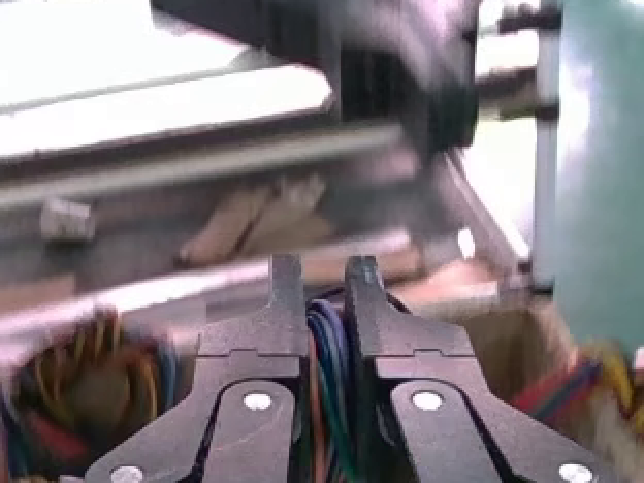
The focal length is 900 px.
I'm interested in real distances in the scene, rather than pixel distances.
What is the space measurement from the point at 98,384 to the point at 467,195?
1.162m

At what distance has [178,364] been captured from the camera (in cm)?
45.1

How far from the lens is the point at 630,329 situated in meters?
2.012

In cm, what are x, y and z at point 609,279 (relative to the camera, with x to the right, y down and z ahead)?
(68.0, 9.3, 218.4)

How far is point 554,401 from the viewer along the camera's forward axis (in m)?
0.405

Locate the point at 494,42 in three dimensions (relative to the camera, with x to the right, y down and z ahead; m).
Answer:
(0.215, -0.250, 1.162)

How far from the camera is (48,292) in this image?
1.481m

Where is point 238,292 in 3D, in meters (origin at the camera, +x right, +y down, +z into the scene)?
(-0.130, 0.078, 1.372)

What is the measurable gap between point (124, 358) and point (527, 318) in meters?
0.206

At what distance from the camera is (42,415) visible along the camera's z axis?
1.395 ft

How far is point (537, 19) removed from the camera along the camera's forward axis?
1.097 meters

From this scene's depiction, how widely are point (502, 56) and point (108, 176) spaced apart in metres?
0.517

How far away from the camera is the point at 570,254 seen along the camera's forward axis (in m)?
2.296

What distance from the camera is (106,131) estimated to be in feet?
3.696

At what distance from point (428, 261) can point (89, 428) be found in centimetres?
98.9

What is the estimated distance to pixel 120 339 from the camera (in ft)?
1.481

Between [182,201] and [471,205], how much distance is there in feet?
1.784
